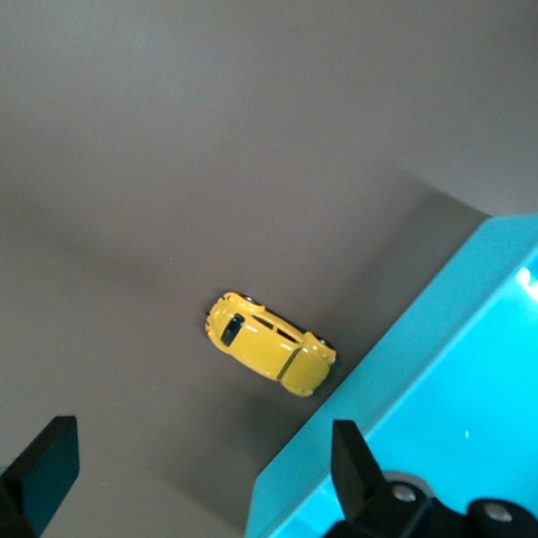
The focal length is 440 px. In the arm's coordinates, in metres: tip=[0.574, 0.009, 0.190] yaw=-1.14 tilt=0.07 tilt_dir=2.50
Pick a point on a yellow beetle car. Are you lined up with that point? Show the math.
Yellow beetle car: pixel (242, 327)
Spot straight below the gripper: (234, 318)
Error right in the image ≈ 0.007 m
Error up in the image ≈ -0.006 m
Image right, in the arm's axes = (cos(yaw), sin(yaw)) = (cos(-1.14), sin(-1.14)) = (0.418, -0.909)
Image up, in the arm's axes = (-sin(yaw), cos(yaw)) = (0.909, 0.418)
Move = error right · image right + error up · image up = 0.007 · (0.418, -0.909) + (-0.006) · (0.909, 0.418) = (-0.003, -0.009) m
Target = tip + move = (0.574, 0.009) + (-0.003, -0.009) = (0.571, 0.000) m
Length of the move = √((-0.003)² + (-0.009)²) = 0.009 m
Lined up (within 0.02 m)? 0.009 < 0.02, so yes
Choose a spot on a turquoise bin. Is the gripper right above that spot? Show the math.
Turquoise bin: pixel (470, 400)
Spot straight below the gripper: (234, 318)
Error right in the image ≈ 0.191 m
Error up in the image ≈ -0.078 m
Image right, in the arm's axes = (cos(yaw), sin(yaw)) = (cos(-1.14), sin(-1.14)) = (0.418, -0.909)
Image up, in the arm's axes = (-sin(yaw), cos(yaw)) = (0.909, 0.418)
Move = error right · image right + error up · image up = 0.191 · (0.418, -0.909) + (-0.078) · (0.909, 0.418) = (0.009, -0.206) m
Target = tip + move = (0.574, 0.009) + (0.009, -0.206) = (0.583, -0.197) m
Length of the move = √(0.009² + (-0.206)²) = 0.206 m
Lined up (within 0.02 m)? 0.206 ≥ 0.02, so no
